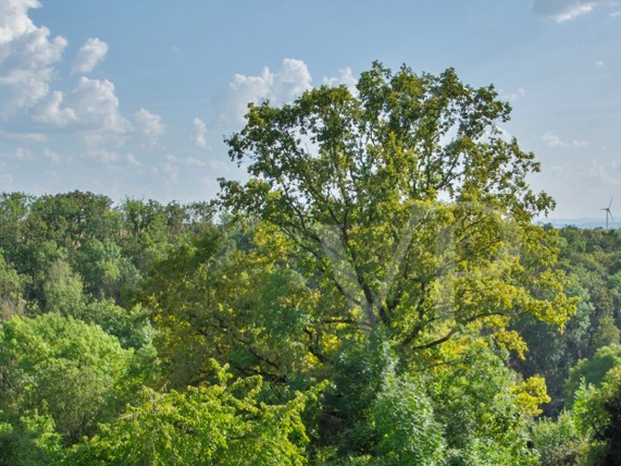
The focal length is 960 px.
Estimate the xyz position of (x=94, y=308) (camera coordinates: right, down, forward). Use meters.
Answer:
(-14.79, 5.34, 68.19)

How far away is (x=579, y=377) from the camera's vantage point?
75.0 m

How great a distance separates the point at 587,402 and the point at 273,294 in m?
12.1

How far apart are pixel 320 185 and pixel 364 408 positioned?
6.66m

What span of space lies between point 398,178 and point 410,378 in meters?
5.86

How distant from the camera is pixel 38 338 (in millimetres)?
49282

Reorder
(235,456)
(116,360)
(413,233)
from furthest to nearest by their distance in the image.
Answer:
(116,360), (413,233), (235,456)

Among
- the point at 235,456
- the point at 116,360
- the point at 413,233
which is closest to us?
the point at 235,456

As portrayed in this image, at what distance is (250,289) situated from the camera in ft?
96.2

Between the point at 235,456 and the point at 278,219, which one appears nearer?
the point at 235,456

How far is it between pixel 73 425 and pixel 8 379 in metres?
16.8

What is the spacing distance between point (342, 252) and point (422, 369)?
170 inches

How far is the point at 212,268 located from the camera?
2975 centimetres

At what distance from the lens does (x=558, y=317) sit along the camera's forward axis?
2750 centimetres

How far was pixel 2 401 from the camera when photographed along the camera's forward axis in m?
49.7

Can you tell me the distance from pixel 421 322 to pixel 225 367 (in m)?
7.20

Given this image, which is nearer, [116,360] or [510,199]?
[510,199]

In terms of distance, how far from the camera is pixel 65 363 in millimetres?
44996

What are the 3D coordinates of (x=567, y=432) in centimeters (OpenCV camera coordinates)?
(1070, 832, 3859)

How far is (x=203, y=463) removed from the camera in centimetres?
2100

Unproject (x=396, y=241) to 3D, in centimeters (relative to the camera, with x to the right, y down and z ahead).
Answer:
(257, 26, 2796)

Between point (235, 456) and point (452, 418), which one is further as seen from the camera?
point (452, 418)

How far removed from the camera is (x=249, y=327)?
2901 cm
